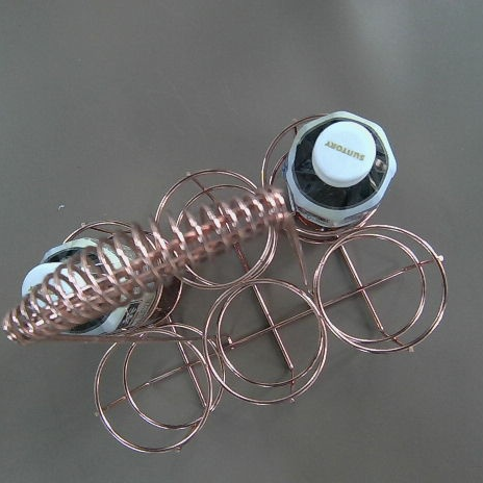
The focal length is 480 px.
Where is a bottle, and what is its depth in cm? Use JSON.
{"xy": [339, 169], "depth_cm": 24.0}
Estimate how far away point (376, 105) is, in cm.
45.2
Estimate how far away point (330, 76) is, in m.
0.459
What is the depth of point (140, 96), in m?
0.482
